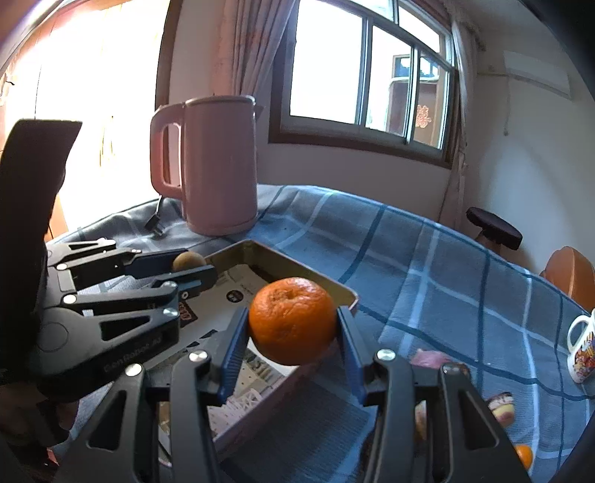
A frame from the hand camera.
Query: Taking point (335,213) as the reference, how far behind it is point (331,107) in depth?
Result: 0.777 meters
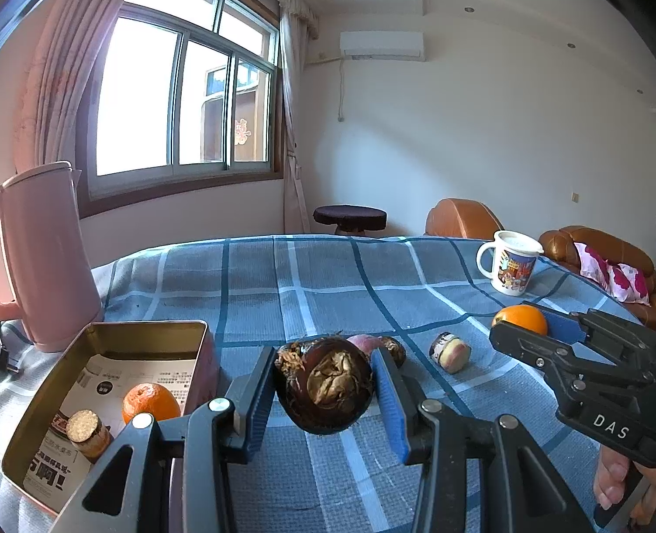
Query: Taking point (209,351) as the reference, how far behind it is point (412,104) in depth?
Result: 1.918 meters
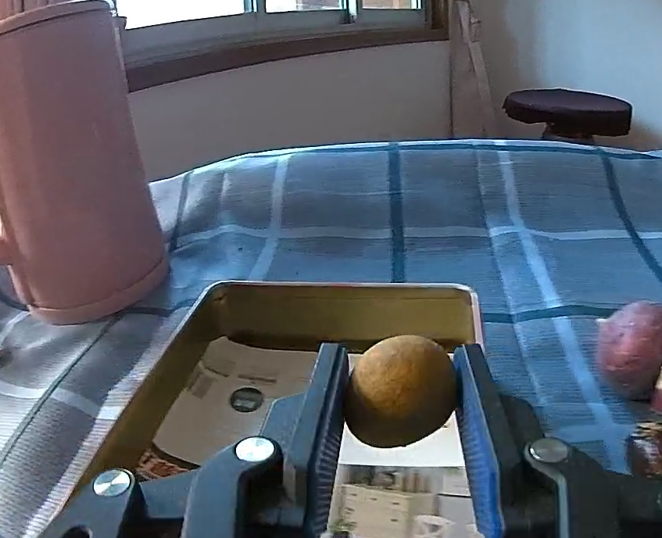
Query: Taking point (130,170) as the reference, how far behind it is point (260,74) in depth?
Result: 1.020 meters
